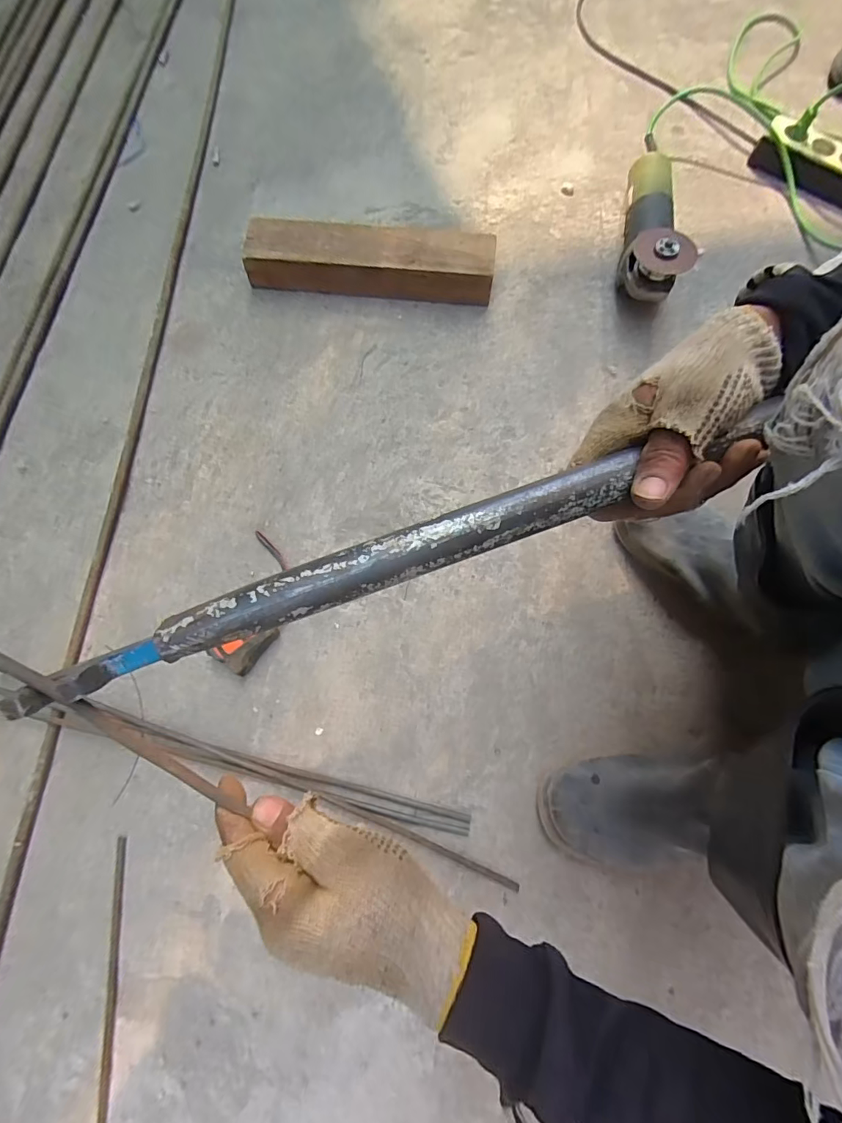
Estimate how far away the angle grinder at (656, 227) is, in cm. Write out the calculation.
Edge pixels: (661, 152), (642, 302)
True size ≈ 21.3 cm
Size in pixels = √((661 - 642)² + (302 - 152)²) = 151 px
Focal length ≈ 470 px
Depth = focal length × true size / size in pixels = 470 × 21.3 / 151 = 66.3 cm
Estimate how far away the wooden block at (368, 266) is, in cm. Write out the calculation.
Edge pixels: (243, 251), (494, 270)
True size ≈ 35.4 cm
Size in pixels = √((494 - 243)² + (270 - 251)²) = 252 px
Depth = focal length × true size / size in pixels = 470 × 35.4 / 252 = 66.0 cm
